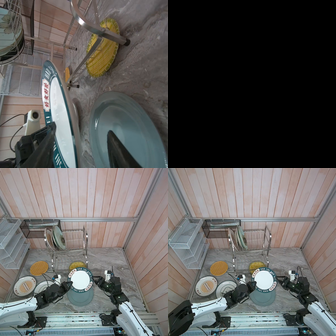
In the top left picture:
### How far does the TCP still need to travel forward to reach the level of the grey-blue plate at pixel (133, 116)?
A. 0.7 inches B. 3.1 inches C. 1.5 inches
B

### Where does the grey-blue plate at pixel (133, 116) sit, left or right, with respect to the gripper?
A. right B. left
A

